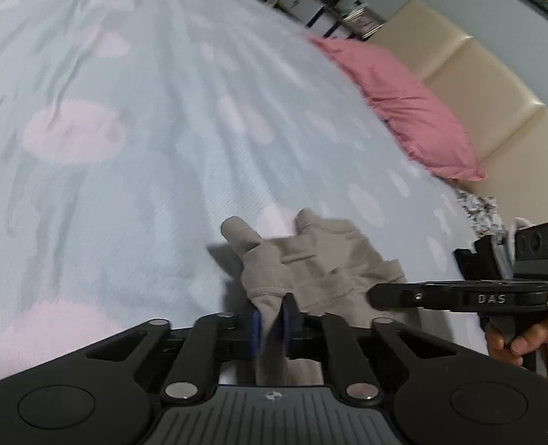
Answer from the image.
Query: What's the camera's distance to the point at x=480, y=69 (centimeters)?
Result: 94.3 cm
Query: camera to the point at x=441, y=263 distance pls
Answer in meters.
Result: 0.425 m
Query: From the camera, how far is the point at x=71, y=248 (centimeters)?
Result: 12.0 cm
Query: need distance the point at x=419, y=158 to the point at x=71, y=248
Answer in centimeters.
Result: 80.3 cm
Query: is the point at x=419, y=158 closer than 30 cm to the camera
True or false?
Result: false
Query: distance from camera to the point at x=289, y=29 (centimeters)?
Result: 85.6 cm
